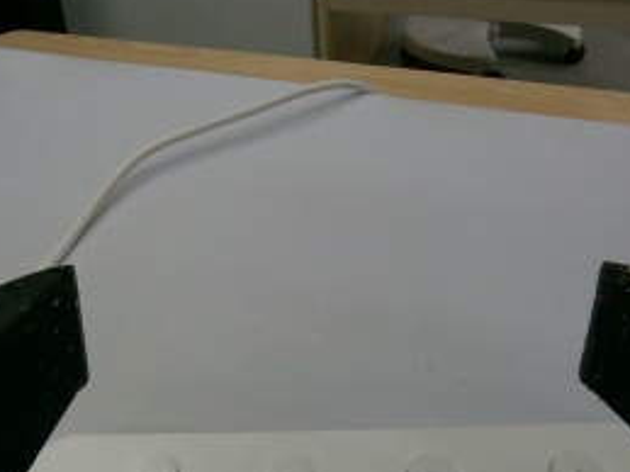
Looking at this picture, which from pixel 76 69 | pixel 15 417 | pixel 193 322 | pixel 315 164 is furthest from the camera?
pixel 76 69

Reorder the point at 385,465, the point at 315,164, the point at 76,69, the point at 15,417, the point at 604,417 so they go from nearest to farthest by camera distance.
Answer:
the point at 15,417 → the point at 385,465 → the point at 604,417 → the point at 315,164 → the point at 76,69

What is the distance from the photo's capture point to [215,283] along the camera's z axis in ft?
0.864

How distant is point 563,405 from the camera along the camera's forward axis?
0.677 ft

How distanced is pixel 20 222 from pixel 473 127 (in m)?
0.302

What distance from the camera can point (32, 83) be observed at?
47.6 cm

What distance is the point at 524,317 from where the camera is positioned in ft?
0.791

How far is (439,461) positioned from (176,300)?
0.485 feet

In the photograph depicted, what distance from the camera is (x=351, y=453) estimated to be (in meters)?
0.162

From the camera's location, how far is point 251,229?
0.970 ft

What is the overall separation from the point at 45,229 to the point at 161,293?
0.327 ft

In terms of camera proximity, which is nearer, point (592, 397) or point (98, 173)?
point (592, 397)

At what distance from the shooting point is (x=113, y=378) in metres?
0.220

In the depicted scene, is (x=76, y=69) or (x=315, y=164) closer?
(x=315, y=164)

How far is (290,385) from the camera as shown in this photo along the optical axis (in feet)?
0.708

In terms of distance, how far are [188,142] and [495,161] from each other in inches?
8.15

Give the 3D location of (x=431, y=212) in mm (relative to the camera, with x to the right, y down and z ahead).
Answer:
(65, -13, 302)

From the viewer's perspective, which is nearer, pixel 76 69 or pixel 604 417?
pixel 604 417

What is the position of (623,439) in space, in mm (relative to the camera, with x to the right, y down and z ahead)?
(94, 62, 164)

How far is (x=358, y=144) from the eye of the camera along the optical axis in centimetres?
36.4

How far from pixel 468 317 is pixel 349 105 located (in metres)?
0.220

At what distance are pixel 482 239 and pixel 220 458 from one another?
0.182 meters

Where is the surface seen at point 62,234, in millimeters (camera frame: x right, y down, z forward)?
(-147, -1, 299)
